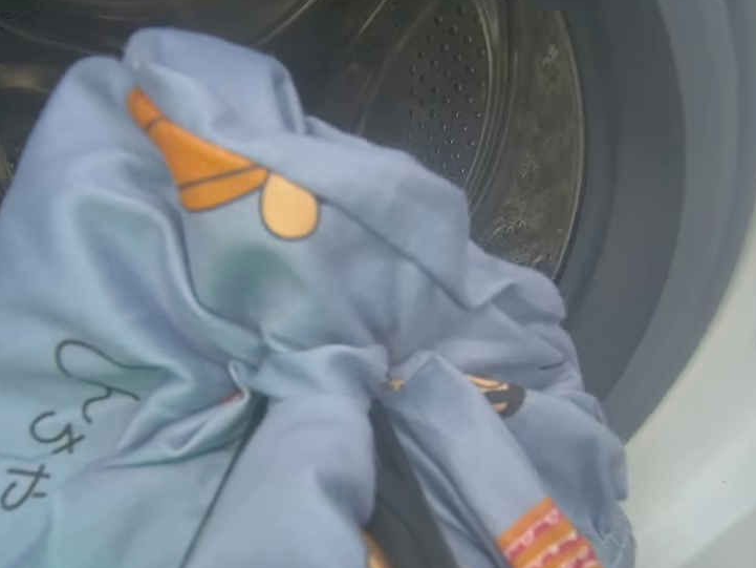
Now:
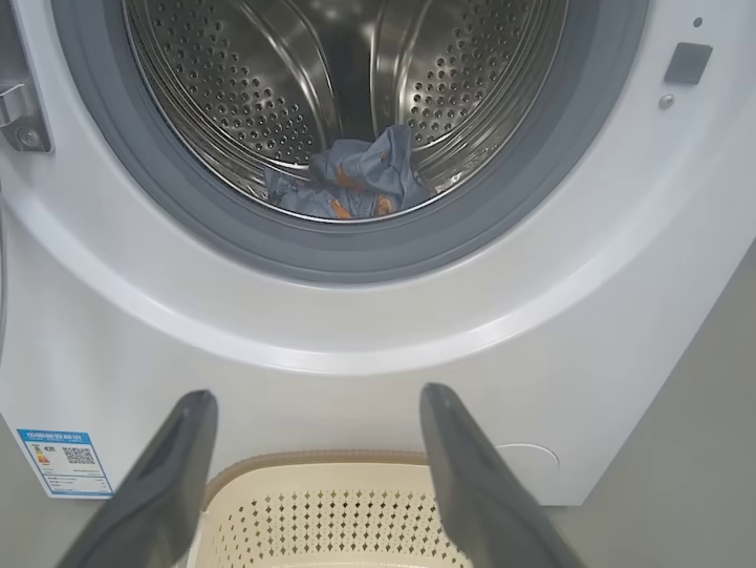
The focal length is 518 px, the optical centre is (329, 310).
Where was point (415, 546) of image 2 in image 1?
out of view
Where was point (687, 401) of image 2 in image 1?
hidden
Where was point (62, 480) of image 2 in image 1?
out of view
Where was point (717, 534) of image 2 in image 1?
out of view
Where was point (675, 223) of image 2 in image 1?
out of view
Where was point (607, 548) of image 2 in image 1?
out of view
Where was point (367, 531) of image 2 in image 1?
out of view
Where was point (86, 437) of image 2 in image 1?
out of view
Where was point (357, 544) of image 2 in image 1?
out of view
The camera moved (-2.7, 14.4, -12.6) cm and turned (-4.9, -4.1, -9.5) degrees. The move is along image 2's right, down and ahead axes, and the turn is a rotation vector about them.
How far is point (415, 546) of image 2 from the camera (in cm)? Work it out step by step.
Match in image 1: out of view, so can't triangulate
Depth by eye ~ 48.6 cm
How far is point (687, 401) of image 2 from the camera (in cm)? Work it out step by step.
Match in image 1: hidden, so can't triangulate
Depth by eye ~ 67.4 cm
